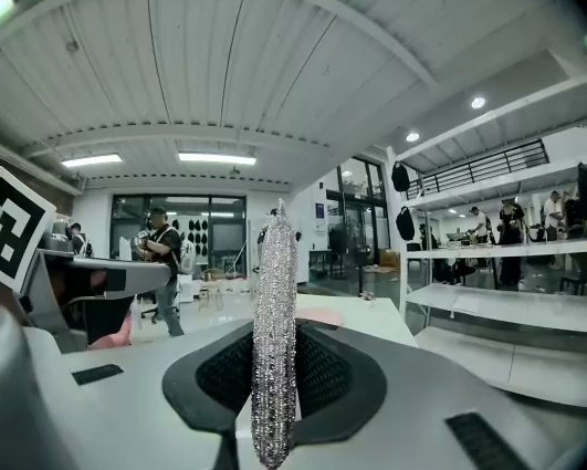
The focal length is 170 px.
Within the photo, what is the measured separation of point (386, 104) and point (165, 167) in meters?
4.148

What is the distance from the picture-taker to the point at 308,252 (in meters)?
4.194

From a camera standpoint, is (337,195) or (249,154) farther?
(337,195)

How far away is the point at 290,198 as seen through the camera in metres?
4.667

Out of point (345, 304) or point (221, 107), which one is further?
point (221, 107)

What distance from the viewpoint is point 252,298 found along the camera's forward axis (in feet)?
11.434

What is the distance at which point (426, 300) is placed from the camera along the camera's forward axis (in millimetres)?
1091

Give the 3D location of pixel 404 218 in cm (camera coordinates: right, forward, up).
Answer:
(91.5, 125.7, 13.8)

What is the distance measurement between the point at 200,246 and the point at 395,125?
4480 millimetres

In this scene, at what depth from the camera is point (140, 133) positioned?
1.555 meters

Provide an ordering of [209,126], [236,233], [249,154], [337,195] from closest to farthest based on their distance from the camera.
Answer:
[209,126] < [249,154] < [236,233] < [337,195]

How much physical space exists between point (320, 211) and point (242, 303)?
337.4 centimetres

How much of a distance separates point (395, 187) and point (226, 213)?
3848 mm

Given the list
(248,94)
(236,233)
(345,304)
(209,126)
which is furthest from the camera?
(236,233)

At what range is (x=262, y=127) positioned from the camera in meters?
2.231

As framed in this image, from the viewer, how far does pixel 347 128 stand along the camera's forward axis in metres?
2.331

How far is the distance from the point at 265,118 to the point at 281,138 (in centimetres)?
46.5

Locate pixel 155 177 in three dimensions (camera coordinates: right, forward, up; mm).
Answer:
(-3292, 3136, 1416)

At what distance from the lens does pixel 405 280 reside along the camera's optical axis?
4.180ft

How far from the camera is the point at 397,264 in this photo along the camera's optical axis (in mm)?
5502

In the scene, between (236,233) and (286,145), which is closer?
(286,145)

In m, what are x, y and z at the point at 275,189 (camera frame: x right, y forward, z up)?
(-0.470, 4.409, 1.231)

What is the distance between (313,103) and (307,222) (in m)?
3.245
